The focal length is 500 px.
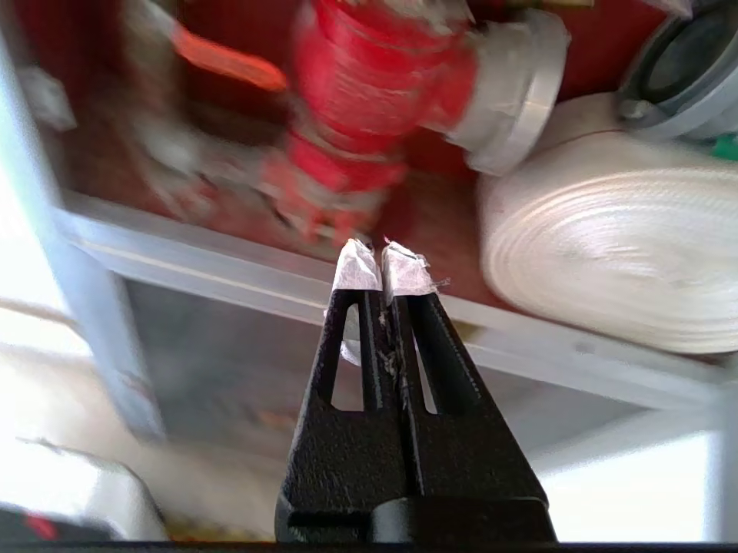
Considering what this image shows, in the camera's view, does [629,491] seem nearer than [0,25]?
No

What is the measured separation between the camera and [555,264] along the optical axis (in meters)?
0.405

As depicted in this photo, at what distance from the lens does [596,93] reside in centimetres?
38.7

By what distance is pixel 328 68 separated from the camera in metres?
0.284

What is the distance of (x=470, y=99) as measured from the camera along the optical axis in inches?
11.78

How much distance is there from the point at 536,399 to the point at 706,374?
0.548 feet

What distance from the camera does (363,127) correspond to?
1.019ft

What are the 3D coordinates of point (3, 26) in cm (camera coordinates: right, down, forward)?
(-19.6, -13.4, 25.3)

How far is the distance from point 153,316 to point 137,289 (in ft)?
0.192

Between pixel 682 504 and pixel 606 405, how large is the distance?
5.57 inches

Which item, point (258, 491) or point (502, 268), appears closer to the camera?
point (502, 268)

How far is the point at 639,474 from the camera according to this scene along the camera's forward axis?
61.8cm

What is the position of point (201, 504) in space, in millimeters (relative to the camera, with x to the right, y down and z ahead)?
(-401, 546, 1157)

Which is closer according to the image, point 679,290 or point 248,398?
point 679,290

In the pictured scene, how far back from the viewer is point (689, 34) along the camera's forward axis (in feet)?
1.052

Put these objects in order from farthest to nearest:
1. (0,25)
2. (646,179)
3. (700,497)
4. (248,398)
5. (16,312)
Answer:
(16,312) → (248,398) → (700,497) → (646,179) → (0,25)

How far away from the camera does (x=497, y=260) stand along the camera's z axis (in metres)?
0.404

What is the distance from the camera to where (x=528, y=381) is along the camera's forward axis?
1.756ft

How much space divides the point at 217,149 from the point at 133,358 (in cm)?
36.2

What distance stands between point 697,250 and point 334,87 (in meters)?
0.294

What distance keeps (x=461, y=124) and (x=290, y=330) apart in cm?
28.0

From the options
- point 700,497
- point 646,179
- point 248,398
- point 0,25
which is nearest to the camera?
point 0,25

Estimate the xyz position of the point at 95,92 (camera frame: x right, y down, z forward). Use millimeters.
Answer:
(-251, -169, 439)
